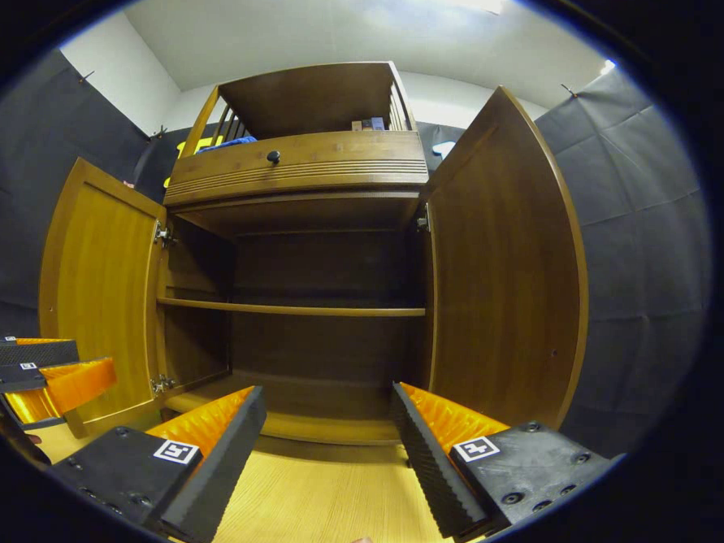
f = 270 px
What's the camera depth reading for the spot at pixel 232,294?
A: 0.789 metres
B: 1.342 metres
A
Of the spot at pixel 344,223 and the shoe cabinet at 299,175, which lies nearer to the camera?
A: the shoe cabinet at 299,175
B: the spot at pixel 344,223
A
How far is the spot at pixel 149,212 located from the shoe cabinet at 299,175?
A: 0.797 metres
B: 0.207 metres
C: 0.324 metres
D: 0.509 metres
C
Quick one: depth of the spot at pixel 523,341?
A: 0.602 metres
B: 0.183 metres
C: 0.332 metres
B
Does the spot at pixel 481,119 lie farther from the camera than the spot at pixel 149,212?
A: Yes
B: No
B
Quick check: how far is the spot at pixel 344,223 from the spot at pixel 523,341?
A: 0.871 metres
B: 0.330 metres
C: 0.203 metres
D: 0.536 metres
D
